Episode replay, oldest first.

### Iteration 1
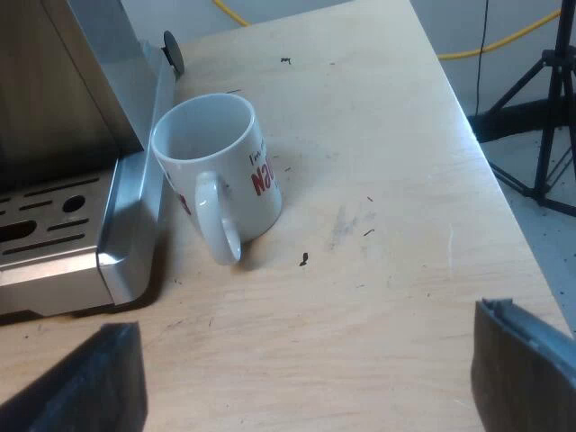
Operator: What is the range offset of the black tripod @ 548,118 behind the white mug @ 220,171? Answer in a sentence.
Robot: Depth-wise, the black tripod @ 548,118 exceeds the white mug @ 220,171 by 90.0 cm.
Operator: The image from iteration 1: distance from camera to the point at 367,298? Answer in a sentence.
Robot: Measured from the camera, the point at 367,298 is 39.4 cm away.
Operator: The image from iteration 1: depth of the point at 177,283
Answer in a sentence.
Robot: Along the camera's viewing axis, the point at 177,283 is 44.0 cm out.

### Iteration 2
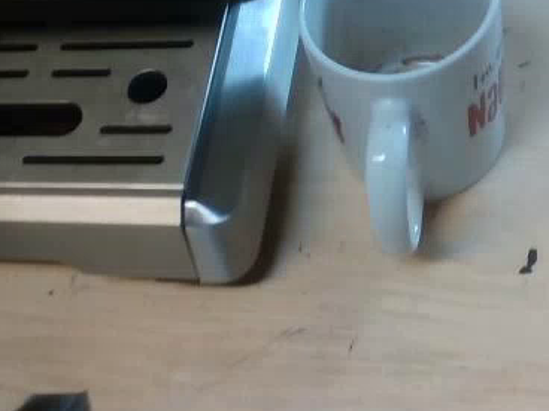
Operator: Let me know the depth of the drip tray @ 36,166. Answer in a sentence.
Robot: Judging by eye, the drip tray @ 36,166 is 41.4 cm from the camera.

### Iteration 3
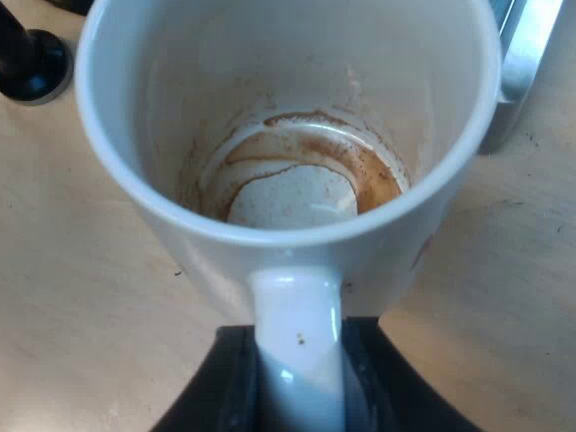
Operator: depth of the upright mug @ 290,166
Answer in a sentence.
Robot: Along the camera's viewing axis, the upright mug @ 290,166 is 18.2 cm out.
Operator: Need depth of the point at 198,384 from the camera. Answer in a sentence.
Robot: Measured from the camera, the point at 198,384 is 8.7 cm away.

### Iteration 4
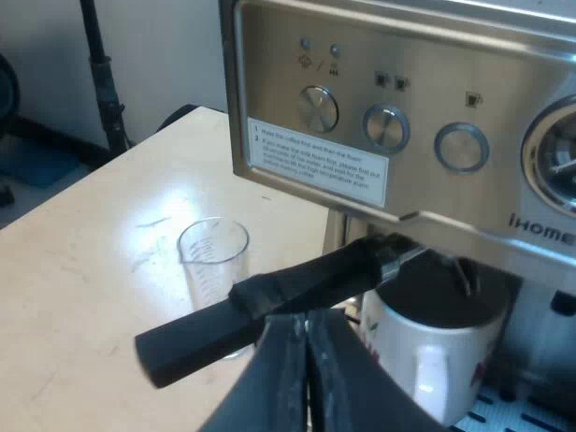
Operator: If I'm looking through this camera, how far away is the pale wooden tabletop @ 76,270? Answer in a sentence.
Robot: The depth of the pale wooden tabletop @ 76,270 is 55.6 cm.
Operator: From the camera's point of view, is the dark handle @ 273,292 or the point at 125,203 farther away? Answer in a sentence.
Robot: Given the point at 125,203 and the dark handle @ 273,292, the farther one from the lens is the point at 125,203.
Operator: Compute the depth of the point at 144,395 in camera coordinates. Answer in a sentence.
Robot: From where the picture was taken, the point at 144,395 is about 44.4 cm away.

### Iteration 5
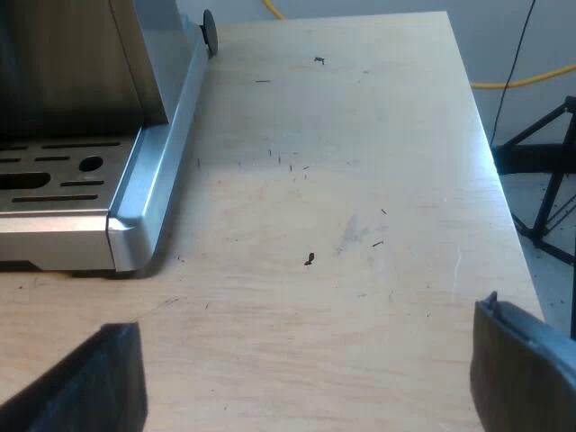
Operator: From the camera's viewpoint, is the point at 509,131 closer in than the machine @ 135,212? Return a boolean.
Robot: False
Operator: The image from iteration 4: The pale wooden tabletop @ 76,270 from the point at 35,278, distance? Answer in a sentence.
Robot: In the real scene, the pale wooden tabletop @ 76,270 and the point at 35,278 are separated by 3.6 cm, point to point.
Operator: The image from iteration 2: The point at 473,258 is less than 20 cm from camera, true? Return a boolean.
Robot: False
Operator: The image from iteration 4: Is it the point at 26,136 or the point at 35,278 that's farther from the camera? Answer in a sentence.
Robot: For the point at 26,136 versus the point at 35,278, the deeper object is the point at 26,136.
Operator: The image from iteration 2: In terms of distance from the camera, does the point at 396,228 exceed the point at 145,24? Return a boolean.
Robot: False
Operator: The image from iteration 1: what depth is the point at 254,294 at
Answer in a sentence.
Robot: Measured from the camera, the point at 254,294 is 41.7 cm away.
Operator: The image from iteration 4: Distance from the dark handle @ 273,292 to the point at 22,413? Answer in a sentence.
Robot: Taking depth into account, the point at 22,413 and the dark handle @ 273,292 are 28.5 cm apart.
